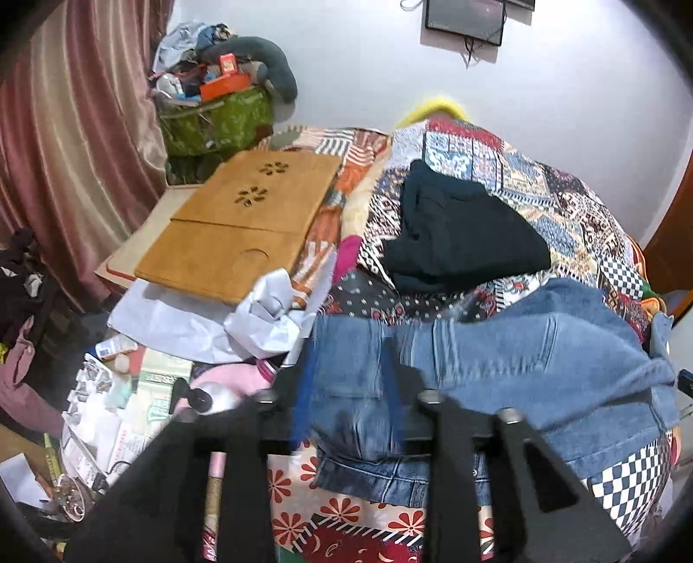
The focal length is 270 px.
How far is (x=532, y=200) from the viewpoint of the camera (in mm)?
548

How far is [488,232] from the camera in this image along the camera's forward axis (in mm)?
393

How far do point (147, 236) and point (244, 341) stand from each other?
0.663 meters

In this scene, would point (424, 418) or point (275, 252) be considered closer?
point (424, 418)

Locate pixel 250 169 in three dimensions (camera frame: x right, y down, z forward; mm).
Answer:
(-261, -301, 639)

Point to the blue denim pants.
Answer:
(498,360)

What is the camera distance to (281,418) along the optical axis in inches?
2.83

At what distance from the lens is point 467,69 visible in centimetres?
96.8

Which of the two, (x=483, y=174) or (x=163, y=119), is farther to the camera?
(x=163, y=119)

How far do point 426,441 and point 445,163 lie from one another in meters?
0.681

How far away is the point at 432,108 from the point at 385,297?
1.349m

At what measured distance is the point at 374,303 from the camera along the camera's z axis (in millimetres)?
344

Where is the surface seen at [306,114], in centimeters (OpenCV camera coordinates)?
(-24.8, -101.7, 138.5)

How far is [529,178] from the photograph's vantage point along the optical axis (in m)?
0.556

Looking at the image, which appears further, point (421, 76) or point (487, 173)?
point (421, 76)

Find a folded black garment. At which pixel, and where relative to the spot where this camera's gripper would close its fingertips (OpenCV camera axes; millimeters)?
[459,234], offset (180, -109, 263)

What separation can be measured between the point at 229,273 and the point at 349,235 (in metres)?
0.211

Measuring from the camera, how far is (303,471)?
214mm

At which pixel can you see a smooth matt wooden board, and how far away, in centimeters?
(243, 230), 48.5 centimeters

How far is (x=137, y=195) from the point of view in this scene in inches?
39.77
